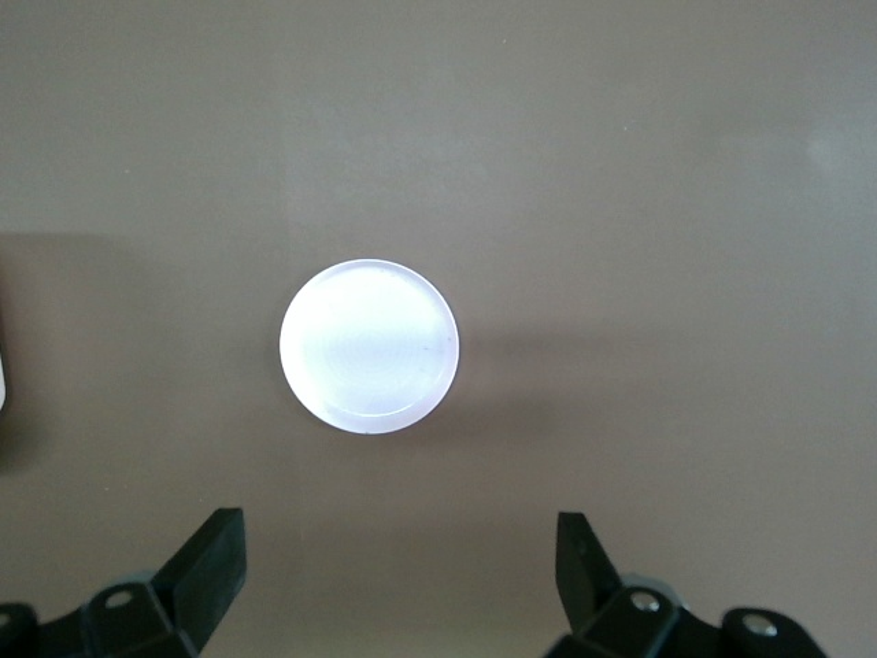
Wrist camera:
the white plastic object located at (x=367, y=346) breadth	186 mm
